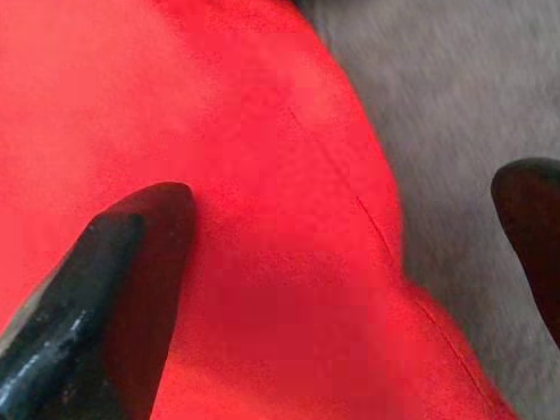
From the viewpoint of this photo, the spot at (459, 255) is 12.4 cm away.
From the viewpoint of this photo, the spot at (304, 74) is 12.5 cm away.
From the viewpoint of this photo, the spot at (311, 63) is 12.8 cm away.
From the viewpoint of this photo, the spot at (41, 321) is 5.9 cm away.
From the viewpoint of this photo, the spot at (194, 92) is 11.4 cm away.
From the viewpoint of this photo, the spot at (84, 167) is 12.2 cm away.
